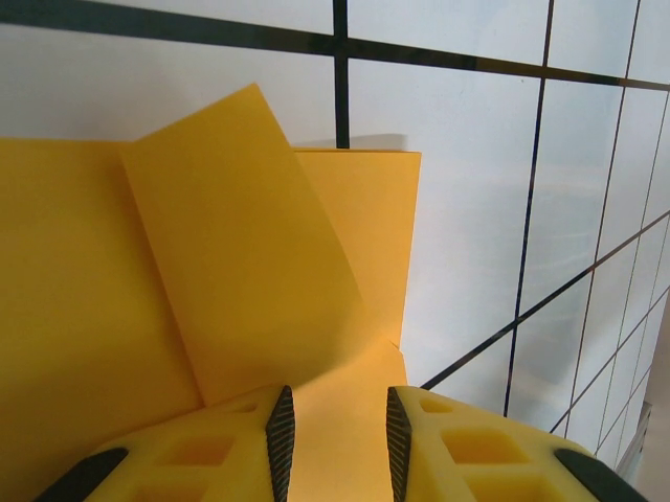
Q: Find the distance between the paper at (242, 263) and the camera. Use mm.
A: Looks like 74 millimeters.
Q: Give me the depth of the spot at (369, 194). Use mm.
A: Around 96 millimeters.
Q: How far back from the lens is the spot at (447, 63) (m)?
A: Somewhere near 0.109 meters.
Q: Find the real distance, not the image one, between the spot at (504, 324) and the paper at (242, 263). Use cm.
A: My estimate is 13.2 centimeters.
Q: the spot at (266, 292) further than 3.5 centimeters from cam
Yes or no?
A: Yes
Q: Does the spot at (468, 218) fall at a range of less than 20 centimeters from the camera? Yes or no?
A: Yes
